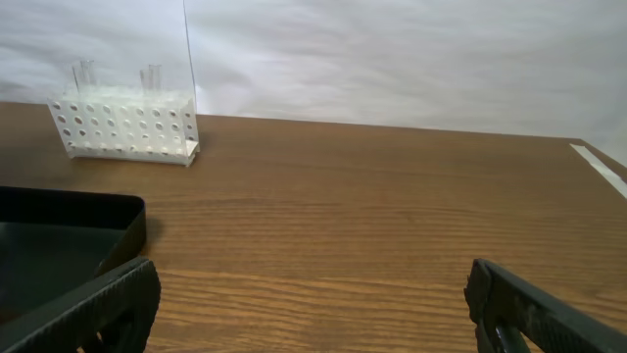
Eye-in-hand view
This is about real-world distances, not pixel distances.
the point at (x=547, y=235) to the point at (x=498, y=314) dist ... 39.2 cm
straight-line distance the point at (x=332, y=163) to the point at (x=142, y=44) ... 39.7 cm
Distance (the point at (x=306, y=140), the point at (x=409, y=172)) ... 18.3 cm
